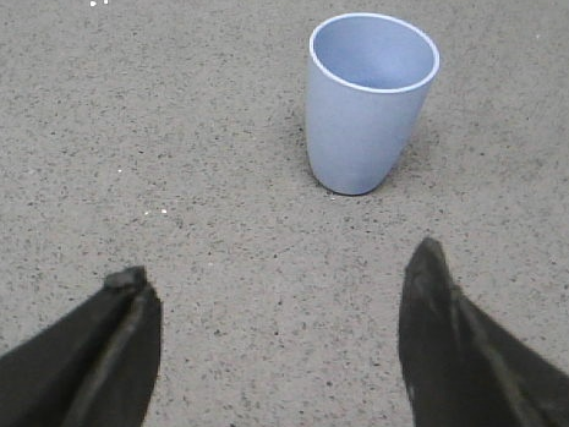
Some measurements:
nearer the camera? the spot at pixel (x=264, y=321) or the spot at pixel (x=220, y=118)
Options: the spot at pixel (x=264, y=321) | the spot at pixel (x=220, y=118)
the spot at pixel (x=264, y=321)
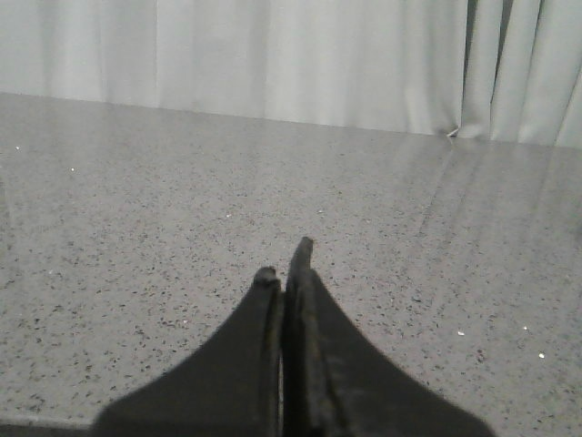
nearer the camera? the spot at pixel (x=44, y=257) or the spot at pixel (x=331, y=35)
Options: the spot at pixel (x=44, y=257) | the spot at pixel (x=331, y=35)
the spot at pixel (x=44, y=257)
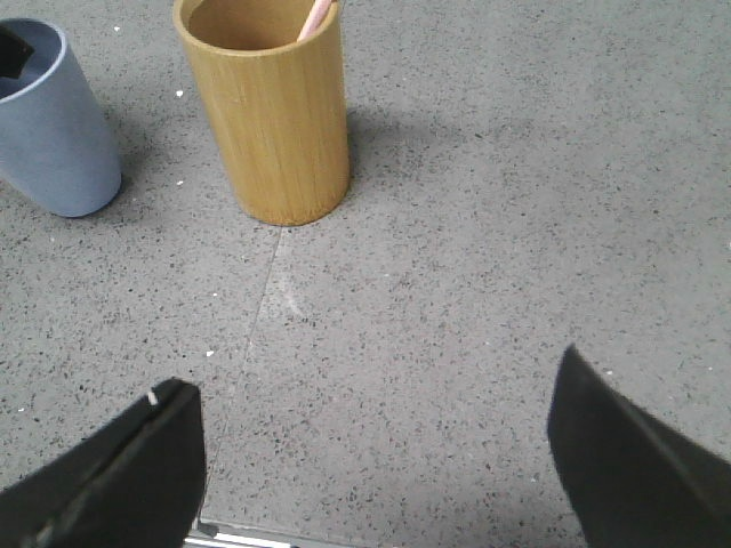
nearer the camera? the spot at pixel (x=707, y=145) or the spot at pixel (x=655, y=502)
Options: the spot at pixel (x=707, y=145) | the spot at pixel (x=655, y=502)
the spot at pixel (x=655, y=502)
